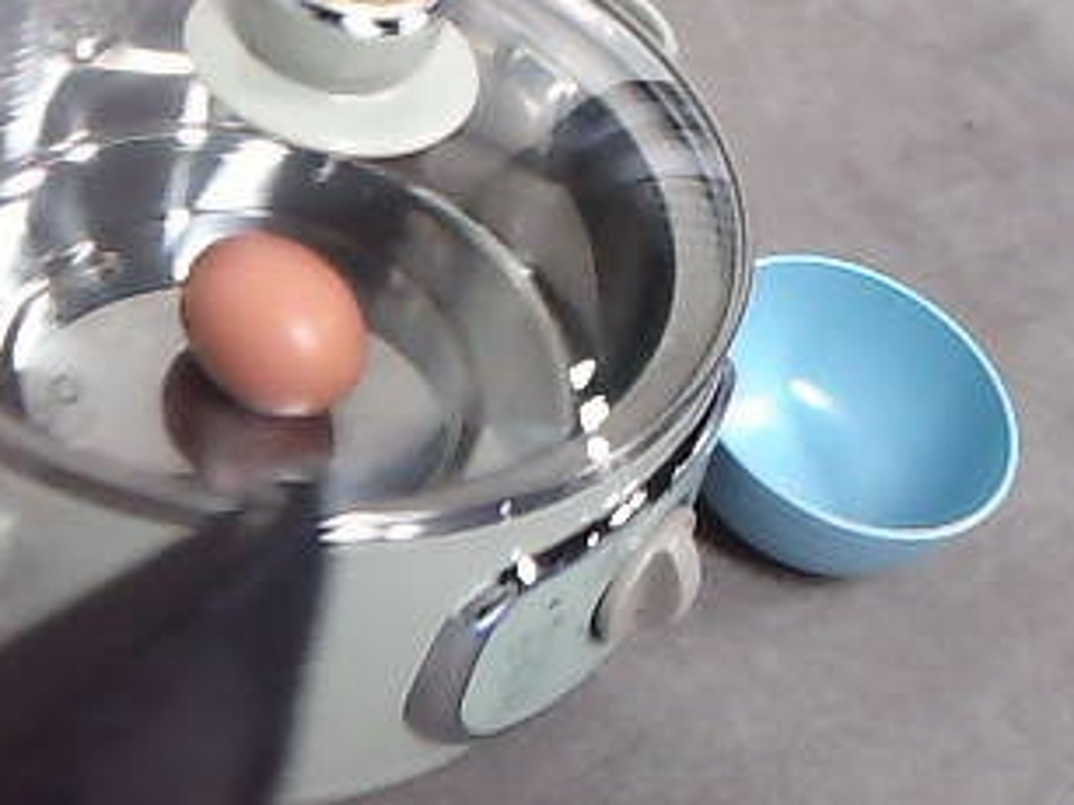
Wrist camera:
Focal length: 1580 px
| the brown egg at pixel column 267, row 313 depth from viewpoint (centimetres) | 43 |
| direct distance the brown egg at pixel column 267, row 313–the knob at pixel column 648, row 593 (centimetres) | 13 |
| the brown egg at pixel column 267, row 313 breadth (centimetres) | 5 |
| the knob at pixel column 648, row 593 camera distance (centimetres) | 40 |
